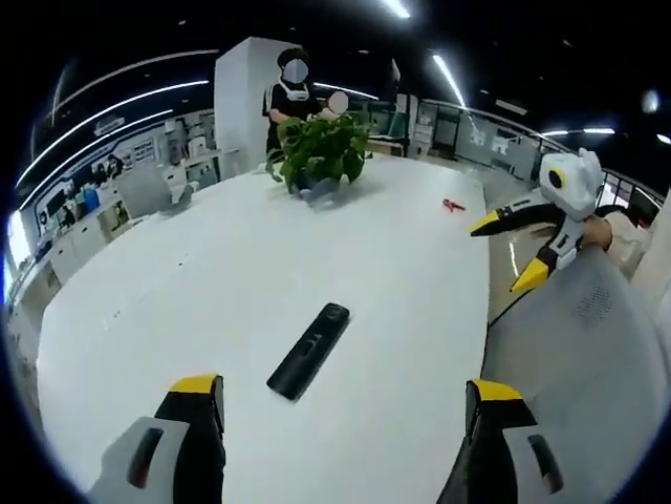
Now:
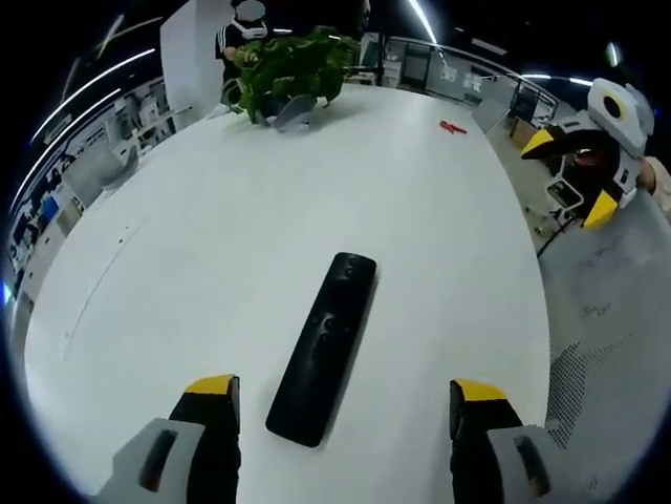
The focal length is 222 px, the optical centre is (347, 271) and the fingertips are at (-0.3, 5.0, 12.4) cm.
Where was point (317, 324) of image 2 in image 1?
[308, 339]
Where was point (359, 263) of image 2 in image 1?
[339, 309]
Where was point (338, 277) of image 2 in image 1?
[326, 316]
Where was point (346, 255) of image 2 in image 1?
[333, 305]
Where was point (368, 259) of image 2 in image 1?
[345, 309]
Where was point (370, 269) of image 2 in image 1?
[345, 315]
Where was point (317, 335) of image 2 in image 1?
[307, 344]
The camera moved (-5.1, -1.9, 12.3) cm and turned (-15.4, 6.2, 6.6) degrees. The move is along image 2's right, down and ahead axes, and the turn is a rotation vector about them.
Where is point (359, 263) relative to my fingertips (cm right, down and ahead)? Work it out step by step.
In image 1: (339, 309)
Lens distortion: small
Corrected for the turn = (339, 309) rotated by (15.4, -6.2, -6.6) degrees = (316, 251)
Disparity in x = 316 - 359 = -43 px
Pixels from centre = 316 - 347 = -31 px
Depth = (focal length · move right - pixels from centre · move ahead) / disparity = (222 · (-5.1) - (-31) · 12.3) / (-43) = (-1132.2 - (-381.3)) / (-43) = -750.9 / (-43) = 17.5 cm
Right of the camera = (x - centre x) · depth / focal length = (359 - 347) · 17.5 / 222 = 0.9 cm
Down from the camera = (y - centre y) · depth / focal length = (263 - 271) · 17.5 / 222 = -0.6 cm
Offset = (right, down, depth) - fingertips = (0.9, -0.6, 17.5) - (-0.3, 5.0, 12.4) = (1.2, -5.6, 5.1) cm
Between the fingers? no
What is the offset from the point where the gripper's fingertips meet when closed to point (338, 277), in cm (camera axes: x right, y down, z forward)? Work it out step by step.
In image 1: (326, 316)
Lens distortion: small
Corrected for the turn = (326, 316) rotated by (15.4, -6.2, -6.6) degrees = (304, 259)
Disparity in x = 304 - 338 = -34 px
Pixels from centre = 304 - 347 = -43 px
Depth = (focal length · move right - pixels from centre · move ahead) / disparity = (222 · (-5.1) - (-43) · 12.3) / (-34) = (-1132.2 - (-528.9)) / (-34) = -603.3 / (-34) = 17.7 cm
Right of the camera = (x - centre x) · depth / focal length = (338 - 347) · 17.7 / 222 = -0.7 cm
Down from the camera = (y - centre y) · depth / focal length = (277 - 271) · 17.7 / 222 = 0.5 cm
Offset = (right, down, depth) - fingertips = (-0.7, 0.5, 17.7) - (-0.3, 5.0, 12.4) = (-0.4, -4.5, 5.3) cm
Between the fingers? no
